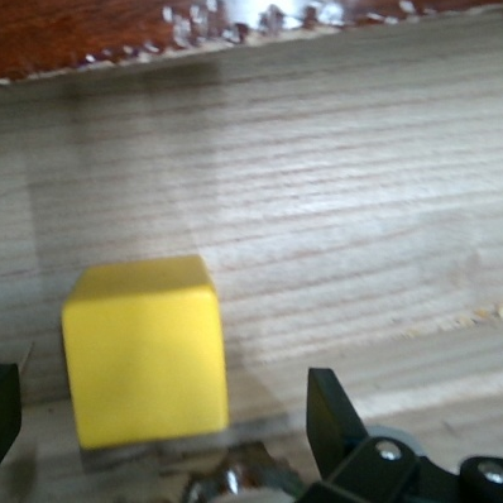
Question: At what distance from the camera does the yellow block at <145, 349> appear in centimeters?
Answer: 15.0 cm

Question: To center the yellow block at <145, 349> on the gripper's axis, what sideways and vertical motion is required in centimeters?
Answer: 0.6 cm left and 1.6 cm up

